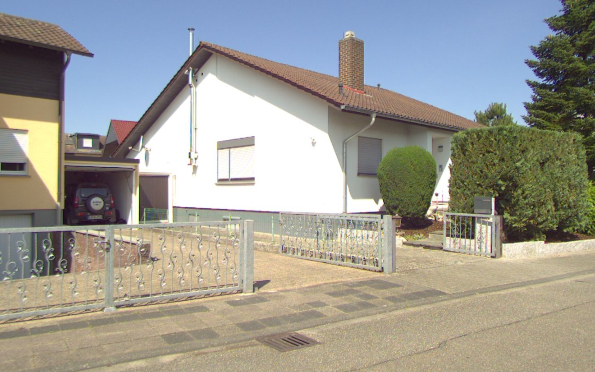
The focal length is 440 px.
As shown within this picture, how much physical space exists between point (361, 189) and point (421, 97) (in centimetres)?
1071

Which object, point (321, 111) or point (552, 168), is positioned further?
point (321, 111)

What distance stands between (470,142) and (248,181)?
26.2 ft

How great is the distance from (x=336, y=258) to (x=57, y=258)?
8442mm

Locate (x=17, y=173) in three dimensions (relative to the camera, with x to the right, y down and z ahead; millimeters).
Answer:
(-8192, -338, 12374)

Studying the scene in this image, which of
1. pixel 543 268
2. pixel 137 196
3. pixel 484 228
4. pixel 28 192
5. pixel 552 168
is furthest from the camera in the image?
pixel 137 196

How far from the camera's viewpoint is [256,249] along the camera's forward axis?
9810 mm

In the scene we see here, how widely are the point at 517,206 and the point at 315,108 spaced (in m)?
6.20

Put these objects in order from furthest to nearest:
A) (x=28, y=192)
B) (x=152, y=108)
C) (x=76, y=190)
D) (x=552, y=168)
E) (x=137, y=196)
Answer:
(x=152, y=108)
(x=137, y=196)
(x=76, y=190)
(x=28, y=192)
(x=552, y=168)

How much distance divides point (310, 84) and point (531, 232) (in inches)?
279

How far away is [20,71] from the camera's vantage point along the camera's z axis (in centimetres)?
1238

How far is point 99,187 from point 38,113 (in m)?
3.61

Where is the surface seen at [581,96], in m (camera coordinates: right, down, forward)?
(10.45, -3.17, 17.31)

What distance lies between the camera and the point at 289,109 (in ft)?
48.8

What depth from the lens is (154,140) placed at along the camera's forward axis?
2176cm

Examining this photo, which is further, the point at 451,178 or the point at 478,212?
the point at 451,178

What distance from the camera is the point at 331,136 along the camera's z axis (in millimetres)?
13982

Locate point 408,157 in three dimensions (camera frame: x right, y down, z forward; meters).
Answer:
(3.23, -0.81, 13.37)

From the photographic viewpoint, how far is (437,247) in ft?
34.8

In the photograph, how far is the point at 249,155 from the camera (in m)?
16.6

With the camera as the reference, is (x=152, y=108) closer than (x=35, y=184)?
No

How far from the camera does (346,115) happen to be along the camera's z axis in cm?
1448

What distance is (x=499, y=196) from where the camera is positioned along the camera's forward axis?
1129 centimetres
